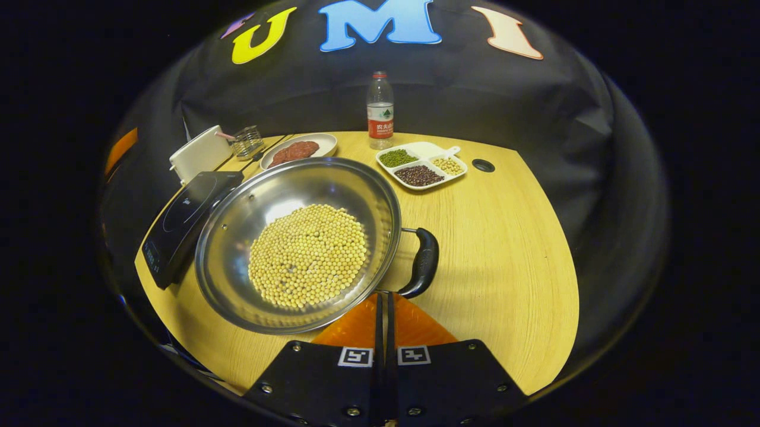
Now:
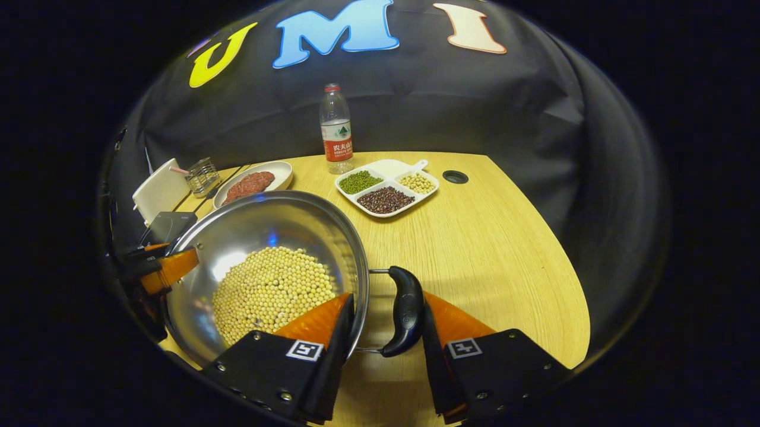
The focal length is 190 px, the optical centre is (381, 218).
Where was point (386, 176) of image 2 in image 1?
[421, 156]
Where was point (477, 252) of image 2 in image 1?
[490, 230]
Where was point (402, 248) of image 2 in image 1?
[427, 217]
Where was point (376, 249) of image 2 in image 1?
[406, 215]
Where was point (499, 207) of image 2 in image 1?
[517, 197]
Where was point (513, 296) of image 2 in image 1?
[514, 273]
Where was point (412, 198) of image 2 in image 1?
[442, 177]
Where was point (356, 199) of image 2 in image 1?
[393, 172]
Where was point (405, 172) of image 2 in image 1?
[438, 154]
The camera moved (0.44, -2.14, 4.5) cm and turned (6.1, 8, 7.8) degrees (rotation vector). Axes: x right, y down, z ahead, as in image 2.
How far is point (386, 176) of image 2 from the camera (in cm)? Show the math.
Match in image 1: (421, 156)
Lens distortion: too large to triangulate
Estimated depth: about 34.8 cm
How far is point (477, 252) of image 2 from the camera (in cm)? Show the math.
Match in image 1: (490, 230)
Lens distortion: too large to triangulate
Estimated depth: about 21.9 cm
